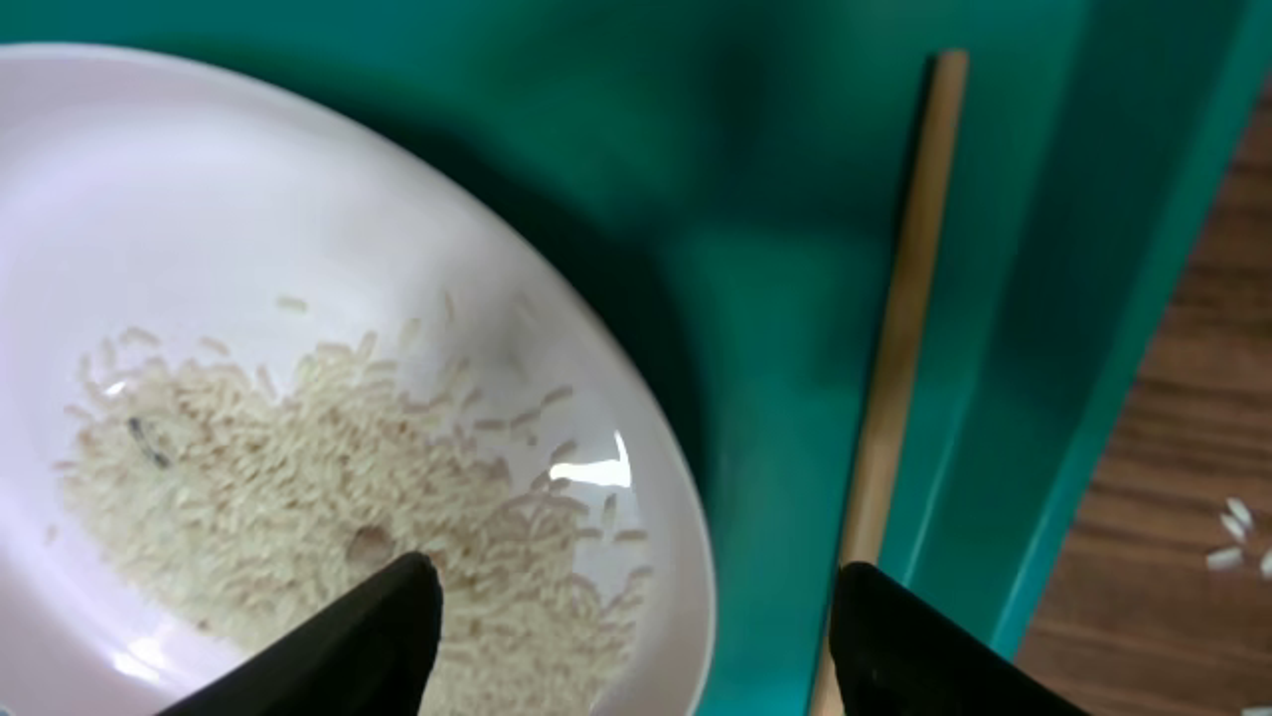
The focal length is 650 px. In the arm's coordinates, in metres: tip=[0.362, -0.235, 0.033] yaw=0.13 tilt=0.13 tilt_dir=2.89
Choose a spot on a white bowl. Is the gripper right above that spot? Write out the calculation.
White bowl: at (201, 197)
Spot straight below the gripper: (650, 487)
Offset right in the image ≈ -0.080 m
Offset up in the image ≈ 0.050 m
Image right, in the arm's axes = (cos(yaw), sin(yaw)) = (cos(0.13), sin(0.13)) = (0.992, 0.130)
Image up, in the arm's axes = (-sin(yaw), cos(yaw)) = (-0.130, 0.992)
Move = offset right × image right + offset up × image up = -0.080 × (0.992, 0.130) + 0.050 × (-0.130, 0.992) = (-0.086, 0.039) m
New position = tip + move = (0.362, -0.235) + (-0.086, 0.039) = (0.276, -0.196) m
Length of the move = √((-0.086)² + 0.039²) = 0.094 m
Lined up (within 0.02 m)? 0.094 ≥ 0.02, so no
